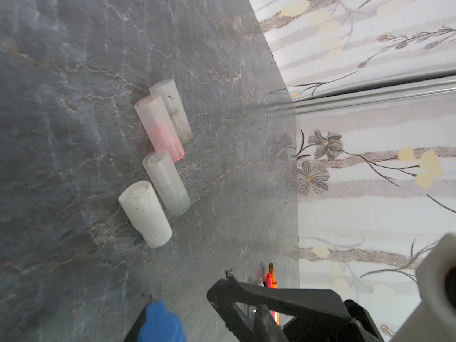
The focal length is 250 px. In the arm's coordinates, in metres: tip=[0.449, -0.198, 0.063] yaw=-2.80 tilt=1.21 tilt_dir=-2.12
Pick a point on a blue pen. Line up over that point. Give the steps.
Blue pen: pixel (163, 338)
Where the gripper would land: (116, 296)
Offset right in the image ≈ -0.028 m (measured parallel to the ground, though from here the point appears right of the landing spot)
Offset up in the image ≈ 0.002 m
Image right, in the arm's axes = (cos(yaw), sin(yaw)) = (cos(-2.80), sin(-2.80)) = (-0.942, -0.335)
Image up, in the arm's axes = (-sin(yaw), cos(yaw)) = (0.335, -0.942)
Move = offset right * image right + offset up * image up = -0.028 * (-0.942, -0.335) + 0.002 * (0.335, -0.942) = (0.027, 0.007) m
Goal = tip + move = (0.449, -0.198) + (0.027, 0.007) = (0.476, -0.191) m
Length of the move = sqrt(0.027^2 + 0.007^2) = 0.028 m
Lined up before the move (within 0.02 m)? 0.028 >= 0.02, so no
